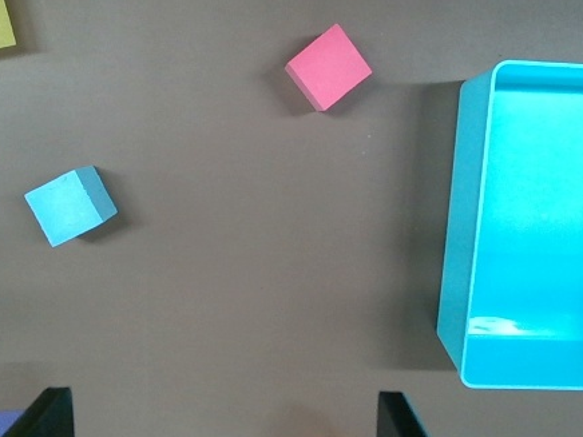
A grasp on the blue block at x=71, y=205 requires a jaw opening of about 7.6 cm.
